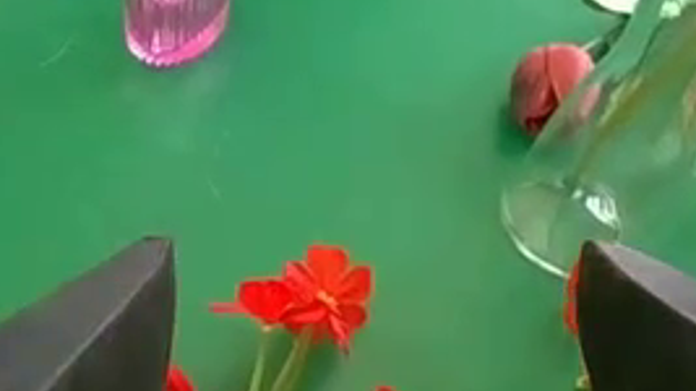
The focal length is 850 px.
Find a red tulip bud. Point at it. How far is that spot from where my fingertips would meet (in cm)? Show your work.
Where the fingertips would meet: pixel (352, 281), depth: about 11.0 cm
Red tulip bud: pixel (553, 69), depth: about 38.3 cm
Forward = object depth - fingertip depth = 38.3 - 11.0 = 27.3 cm
Right of the fingertips: about 11.7 cm
Down from the fingertips: about -4.9 cm
Distance = sqrt(forward^2 + right^2 + down^2) = sqrt(27.3^2 + 11.7^2 + (-4.9)^2) = 30.1 cm
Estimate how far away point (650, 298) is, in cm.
8.7
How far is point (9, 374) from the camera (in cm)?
6.9
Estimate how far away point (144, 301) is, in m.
0.09
